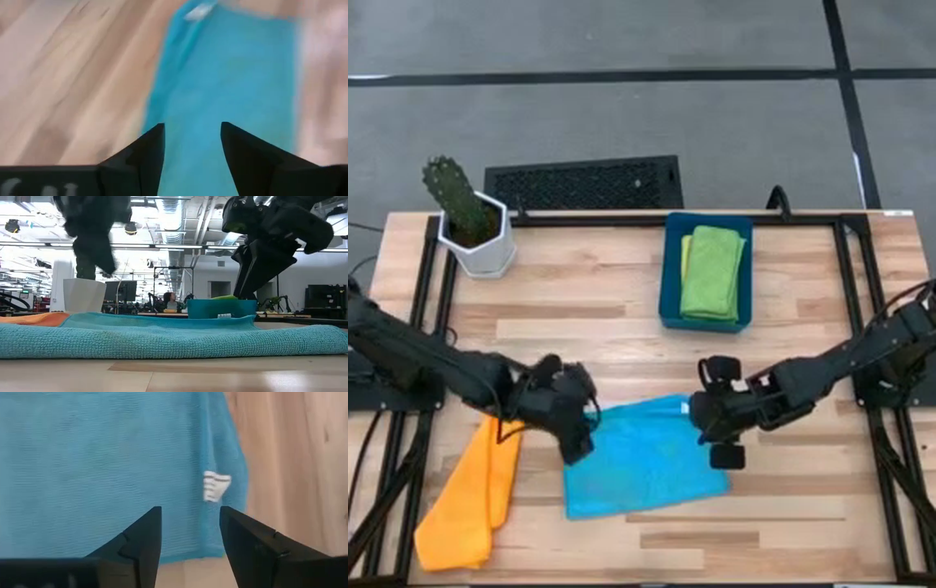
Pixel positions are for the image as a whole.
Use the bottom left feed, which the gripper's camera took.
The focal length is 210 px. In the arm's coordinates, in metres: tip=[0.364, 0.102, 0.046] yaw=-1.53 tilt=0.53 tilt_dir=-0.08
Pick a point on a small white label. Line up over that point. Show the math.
Small white label: at (216, 486)
Where the gripper would land: (178, 512)
Gap right in the image ≈ 0.031 m
Gap up in the image ≈ 0.022 m
Image right, in the arm's axes = (cos(yaw), sin(yaw)) = (cos(-1.53), sin(-1.53)) = (0.041, -0.999)
Image up, in the arm's axes = (-sin(yaw), cos(yaw)) = (0.999, 0.041)
Move = gap right * image right + gap up * image up = 0.031 * (0.041, -0.999) + 0.022 * (0.999, 0.041) = (0.023, -0.030) m
New position = tip + move = (0.364, 0.102) + (0.023, -0.030) = (0.387, 0.072) m
Distance to move = sqrt(0.023^2 + (-0.030)^2) = 0.038 m
Lined up already (within 0.02 m)? 0.038 >= 0.02, so no
